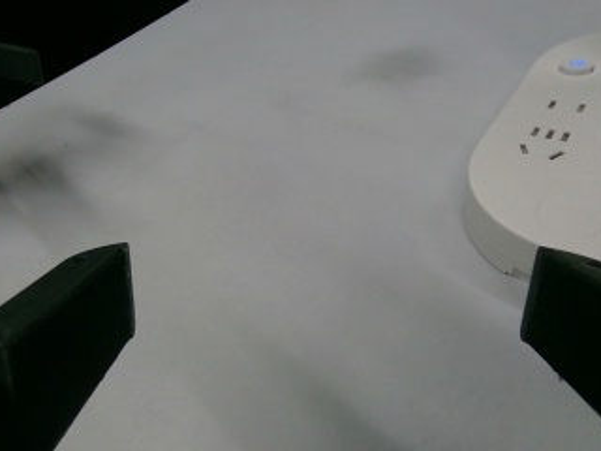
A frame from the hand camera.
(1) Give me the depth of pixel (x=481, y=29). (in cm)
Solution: 33.8 cm
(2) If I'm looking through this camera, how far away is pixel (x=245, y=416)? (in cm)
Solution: 17.2 cm
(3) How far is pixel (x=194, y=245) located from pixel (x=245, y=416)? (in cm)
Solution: 11.2 cm
